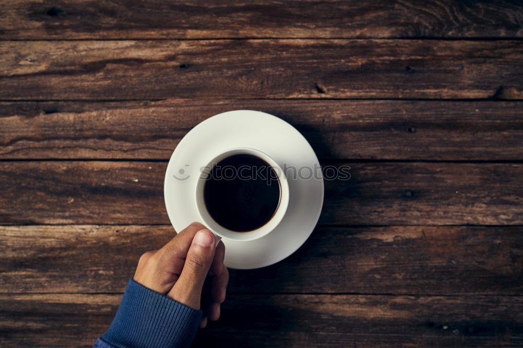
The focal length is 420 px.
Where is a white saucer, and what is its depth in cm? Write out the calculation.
Location: (262, 141)
Edge pixels: (189, 132), (309, 232)
Size in the image = √((309 − 189)² + (232 − 132)²) = 156 px
Real size ≈ 14.9 cm
Distance = focal length × real size / size in the image = 420 × 14.9 / 156 = 40.1 cm
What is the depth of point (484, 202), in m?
0.442
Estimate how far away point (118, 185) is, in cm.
44.1
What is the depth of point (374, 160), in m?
0.442
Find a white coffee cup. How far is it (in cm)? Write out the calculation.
Location: (234, 234)
Edge pixels: (200, 215), (286, 180)
Size in the image = √((286 − 200)² + (215 − 180)²) = 93 px
Real size ≈ 8.4 cm
Distance = focal length × real size / size in the image = 420 × 8.4 / 93 = 37.9 cm
